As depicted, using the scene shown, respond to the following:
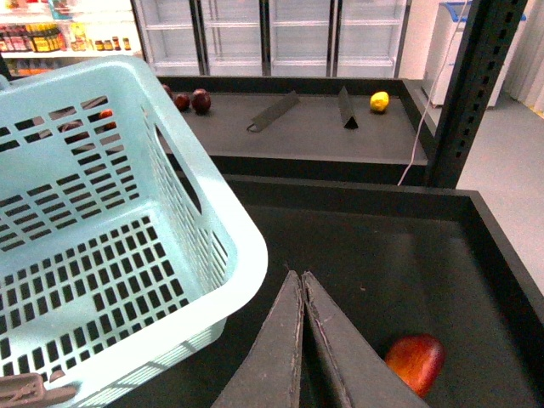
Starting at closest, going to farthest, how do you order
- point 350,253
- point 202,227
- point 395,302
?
1. point 202,227
2. point 395,302
3. point 350,253

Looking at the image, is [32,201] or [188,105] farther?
[188,105]

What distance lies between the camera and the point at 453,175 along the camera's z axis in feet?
2.415

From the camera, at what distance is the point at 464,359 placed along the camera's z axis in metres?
0.492

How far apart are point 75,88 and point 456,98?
2.164 ft

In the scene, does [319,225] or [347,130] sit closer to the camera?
[319,225]

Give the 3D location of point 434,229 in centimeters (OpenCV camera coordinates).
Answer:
(35.4, 4.8, 73.3)

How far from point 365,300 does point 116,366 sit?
488 millimetres

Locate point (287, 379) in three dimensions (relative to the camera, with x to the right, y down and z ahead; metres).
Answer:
(0.003, 0.031, 0.061)

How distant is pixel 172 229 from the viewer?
0.415 metres

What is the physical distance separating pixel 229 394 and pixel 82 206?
436 millimetres

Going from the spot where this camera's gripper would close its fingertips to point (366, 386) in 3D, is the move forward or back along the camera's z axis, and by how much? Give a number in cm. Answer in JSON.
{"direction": "back", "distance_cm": 4.1}

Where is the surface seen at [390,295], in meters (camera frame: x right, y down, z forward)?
(0.208, 0.153, 0.593)

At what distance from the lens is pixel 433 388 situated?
457 mm

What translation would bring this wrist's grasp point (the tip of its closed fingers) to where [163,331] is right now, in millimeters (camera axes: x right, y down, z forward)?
(-66, 43, 79)

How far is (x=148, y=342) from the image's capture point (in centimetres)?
17.5

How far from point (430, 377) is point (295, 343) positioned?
45.5 centimetres

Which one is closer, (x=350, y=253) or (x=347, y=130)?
(x=350, y=253)

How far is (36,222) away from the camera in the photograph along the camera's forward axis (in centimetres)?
39.3

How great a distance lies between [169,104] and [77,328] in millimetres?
267

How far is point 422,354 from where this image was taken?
1.456 ft

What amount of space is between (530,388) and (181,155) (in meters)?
0.548

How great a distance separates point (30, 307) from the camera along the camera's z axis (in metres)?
0.387

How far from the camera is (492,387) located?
459 mm

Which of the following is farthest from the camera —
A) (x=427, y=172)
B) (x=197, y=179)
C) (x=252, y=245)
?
(x=427, y=172)

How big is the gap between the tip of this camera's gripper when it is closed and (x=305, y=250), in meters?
0.594

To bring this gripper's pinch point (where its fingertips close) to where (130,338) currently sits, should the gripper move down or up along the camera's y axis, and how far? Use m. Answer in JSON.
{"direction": "down", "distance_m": 0.046}
